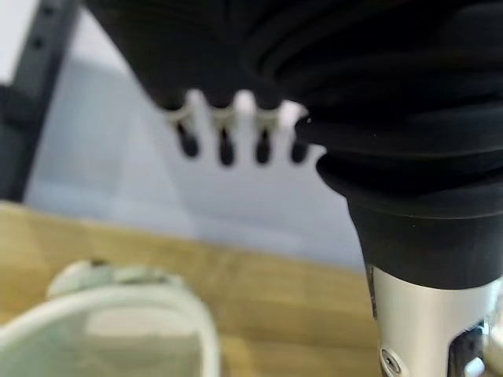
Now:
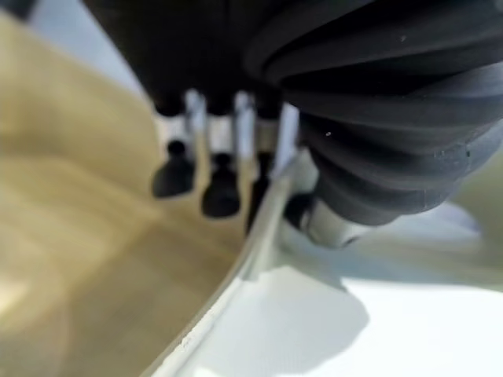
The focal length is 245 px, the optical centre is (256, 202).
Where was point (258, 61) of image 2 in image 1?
on the gripper
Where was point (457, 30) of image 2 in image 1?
on the gripper
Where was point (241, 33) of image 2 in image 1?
on the gripper
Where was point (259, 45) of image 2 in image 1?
on the gripper
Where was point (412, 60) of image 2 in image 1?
on the gripper
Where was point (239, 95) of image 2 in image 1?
on the gripper
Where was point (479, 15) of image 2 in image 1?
on the gripper
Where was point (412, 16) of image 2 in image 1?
on the gripper
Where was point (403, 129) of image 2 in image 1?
on the gripper
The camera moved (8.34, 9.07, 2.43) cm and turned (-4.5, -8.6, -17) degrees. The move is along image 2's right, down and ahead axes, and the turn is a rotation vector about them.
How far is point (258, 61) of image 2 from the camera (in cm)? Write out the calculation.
In image 1: it moves with the camera, so can't triangulate
Depth ≈ 6.8 cm
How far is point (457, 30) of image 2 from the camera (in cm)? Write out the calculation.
In image 1: it moves with the camera, so can't triangulate
Depth ≈ 4.1 cm
